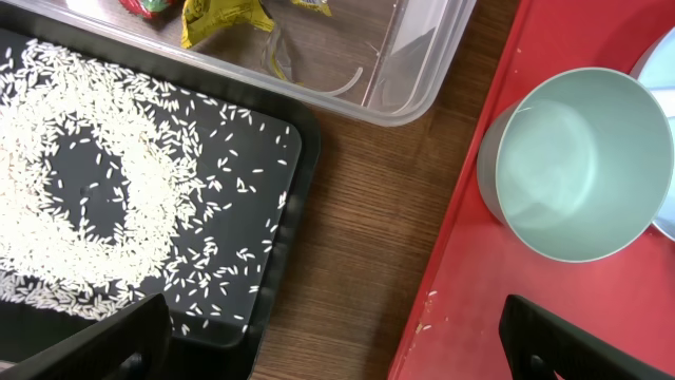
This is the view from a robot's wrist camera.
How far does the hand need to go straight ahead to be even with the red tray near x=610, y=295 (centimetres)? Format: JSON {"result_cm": 13.9}
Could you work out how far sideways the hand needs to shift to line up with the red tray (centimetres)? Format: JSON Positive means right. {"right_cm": 22.0}
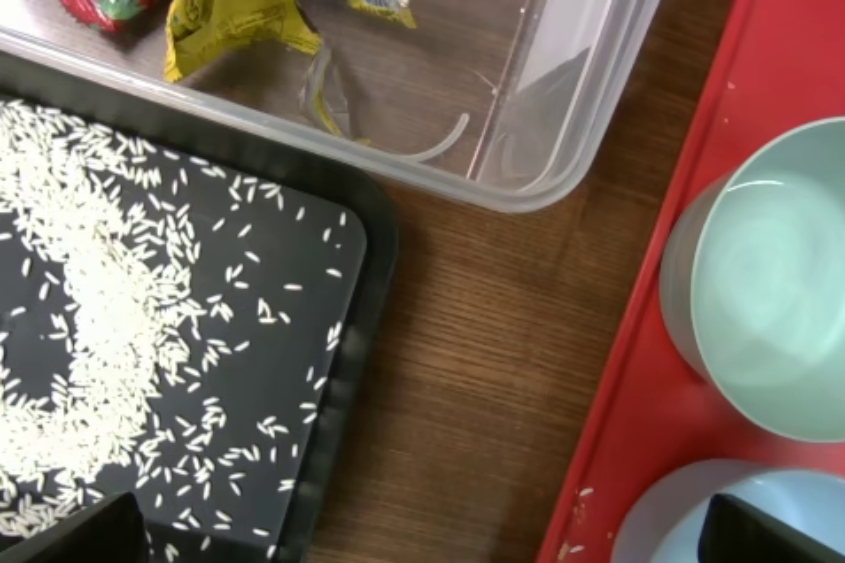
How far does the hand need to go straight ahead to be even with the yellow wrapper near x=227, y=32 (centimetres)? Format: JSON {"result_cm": 13.8}
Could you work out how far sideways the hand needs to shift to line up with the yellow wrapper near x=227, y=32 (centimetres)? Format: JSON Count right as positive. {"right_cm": -6.5}
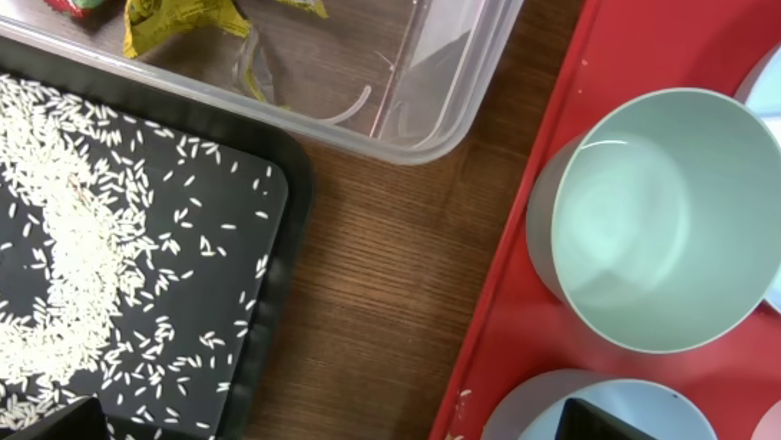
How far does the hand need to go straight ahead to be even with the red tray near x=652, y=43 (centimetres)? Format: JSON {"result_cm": 19.9}
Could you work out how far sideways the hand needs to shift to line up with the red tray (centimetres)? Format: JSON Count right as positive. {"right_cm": 16.8}
